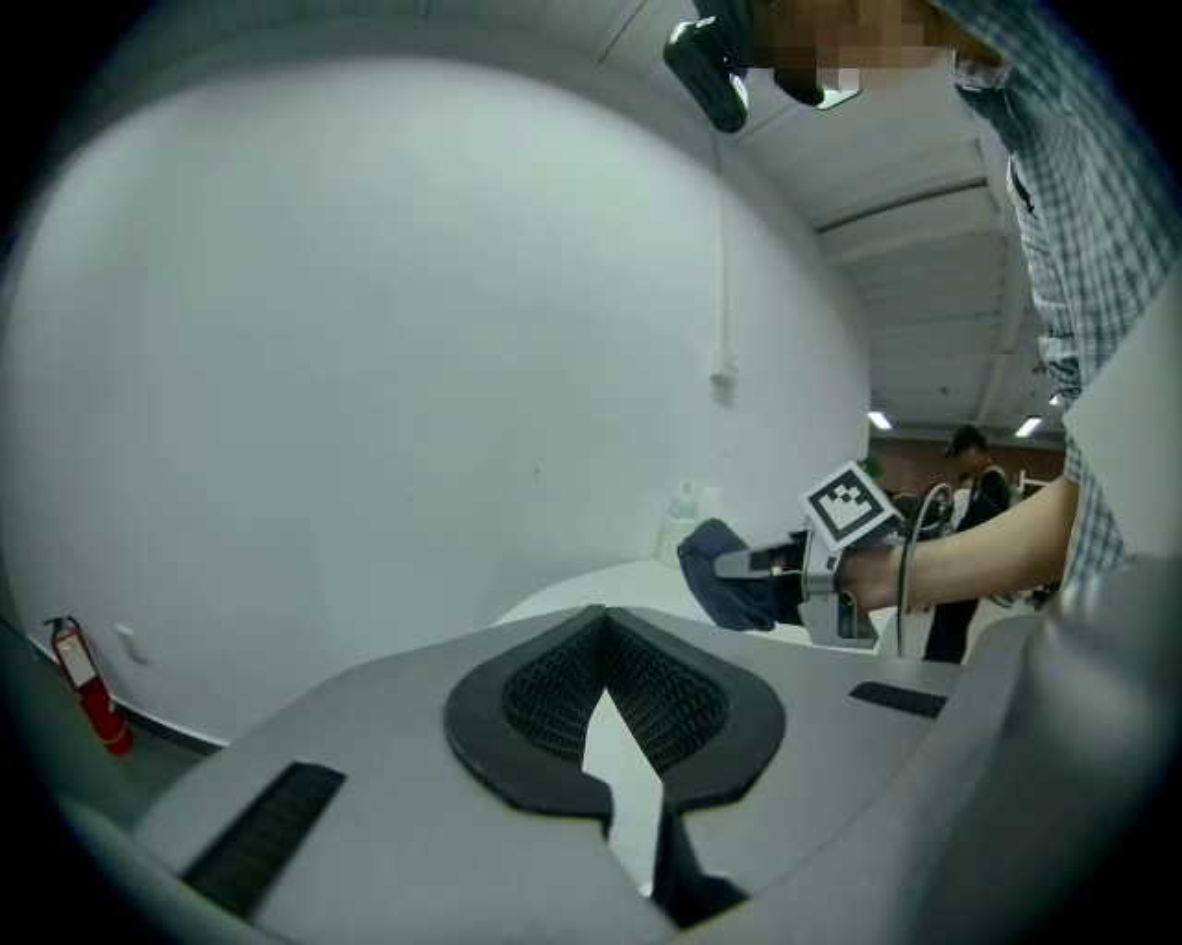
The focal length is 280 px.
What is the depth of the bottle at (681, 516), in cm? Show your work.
Physical size ≈ 19.6 cm
Edge pixels: (663, 562), (692, 492)
Apparent size = √((692 - 663)² + (562 - 492)²) = 76 px
Distance from the camera = focal length · physical size / apparent size = 280 · 19.6 / 76 = 72.2 cm
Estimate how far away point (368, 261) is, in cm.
36.9
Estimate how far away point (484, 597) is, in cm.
53.4
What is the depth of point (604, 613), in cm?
9.8
